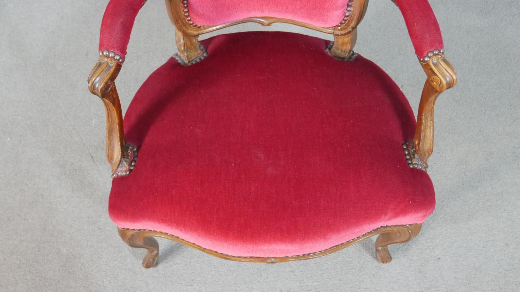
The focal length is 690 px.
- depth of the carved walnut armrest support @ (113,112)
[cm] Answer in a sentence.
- From the viewpoint of this photo, the carved walnut armrest support @ (113,112) is 124 centimeters away.
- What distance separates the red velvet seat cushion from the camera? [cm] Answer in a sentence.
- The red velvet seat cushion has a depth from the camera of 126 centimeters.
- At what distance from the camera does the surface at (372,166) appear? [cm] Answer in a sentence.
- Looking through the camera, the surface at (372,166) is about 125 centimeters away.
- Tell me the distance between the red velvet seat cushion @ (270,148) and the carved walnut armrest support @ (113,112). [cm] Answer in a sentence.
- The distance separating the red velvet seat cushion @ (270,148) and the carved walnut armrest support @ (113,112) is roughly 29 centimeters.
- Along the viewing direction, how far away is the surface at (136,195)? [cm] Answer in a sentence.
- The scene depth at the surface at (136,195) is 125 centimeters.
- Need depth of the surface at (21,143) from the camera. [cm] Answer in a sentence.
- From where the picture was taken, the surface at (21,143) is about 181 centimeters away.
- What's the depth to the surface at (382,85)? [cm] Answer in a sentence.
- The distance from the camera to the surface at (382,85) comes out to 135 centimeters.
